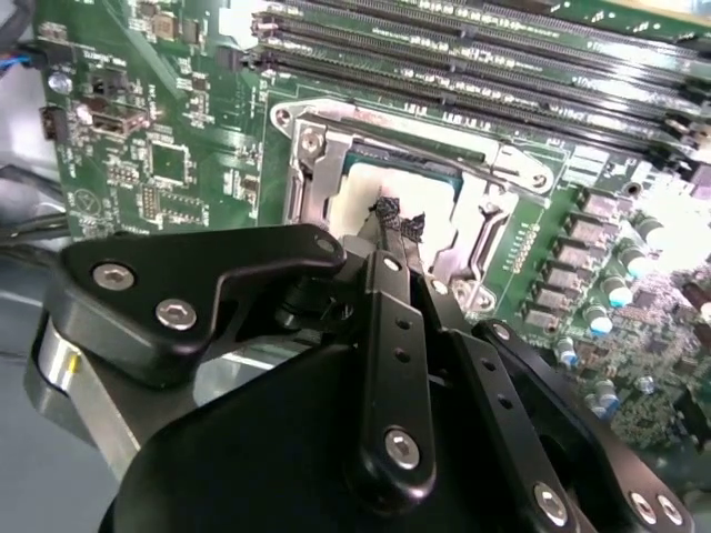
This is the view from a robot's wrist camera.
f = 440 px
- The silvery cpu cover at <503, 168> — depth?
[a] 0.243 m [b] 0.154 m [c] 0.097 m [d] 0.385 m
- b
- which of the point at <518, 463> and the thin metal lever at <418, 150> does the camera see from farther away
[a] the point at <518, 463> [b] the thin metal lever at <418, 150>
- b
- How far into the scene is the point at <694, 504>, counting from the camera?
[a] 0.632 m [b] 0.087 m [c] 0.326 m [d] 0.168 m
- d
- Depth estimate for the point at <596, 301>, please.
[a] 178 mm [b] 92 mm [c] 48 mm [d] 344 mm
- a
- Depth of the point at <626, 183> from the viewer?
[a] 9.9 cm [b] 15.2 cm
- b
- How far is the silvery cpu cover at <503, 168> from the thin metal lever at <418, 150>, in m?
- 0.031 m
